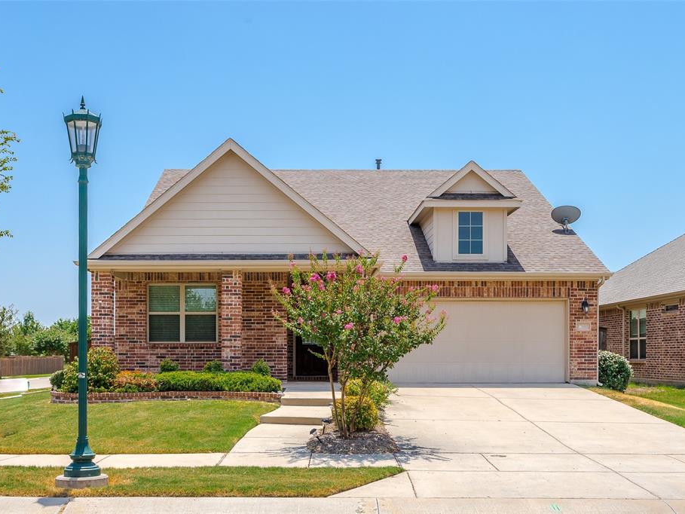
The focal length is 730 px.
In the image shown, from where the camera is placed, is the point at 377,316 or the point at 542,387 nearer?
the point at 377,316

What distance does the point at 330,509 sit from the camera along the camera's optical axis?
331 inches

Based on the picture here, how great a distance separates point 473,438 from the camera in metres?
12.8

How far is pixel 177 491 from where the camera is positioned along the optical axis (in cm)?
891

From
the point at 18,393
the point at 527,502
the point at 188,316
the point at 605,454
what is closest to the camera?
the point at 527,502

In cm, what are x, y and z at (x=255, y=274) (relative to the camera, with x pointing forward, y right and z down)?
(1898, -223, 46)

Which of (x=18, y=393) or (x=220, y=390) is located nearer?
(x=220, y=390)

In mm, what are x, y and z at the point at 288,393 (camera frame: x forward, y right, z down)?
(16542, -1203, 3062)

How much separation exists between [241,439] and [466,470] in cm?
402

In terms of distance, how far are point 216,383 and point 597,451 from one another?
8.21 meters

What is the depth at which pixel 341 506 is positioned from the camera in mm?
8533

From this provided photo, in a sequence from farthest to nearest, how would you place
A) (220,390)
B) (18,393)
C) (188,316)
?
(18,393)
(188,316)
(220,390)

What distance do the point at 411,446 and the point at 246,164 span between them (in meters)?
9.55

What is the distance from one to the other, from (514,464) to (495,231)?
34.1 feet

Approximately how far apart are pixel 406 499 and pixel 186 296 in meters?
11.8

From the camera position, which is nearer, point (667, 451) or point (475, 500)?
point (475, 500)

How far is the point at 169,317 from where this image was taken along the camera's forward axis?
1934 cm

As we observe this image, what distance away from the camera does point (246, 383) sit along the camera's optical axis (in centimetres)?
1647

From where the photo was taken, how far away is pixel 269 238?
1893 centimetres

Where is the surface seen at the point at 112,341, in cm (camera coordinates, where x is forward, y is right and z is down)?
(1863, -580, 214)

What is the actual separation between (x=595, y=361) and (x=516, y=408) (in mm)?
4898

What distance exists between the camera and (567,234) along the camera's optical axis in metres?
21.7

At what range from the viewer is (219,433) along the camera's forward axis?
12.6 meters
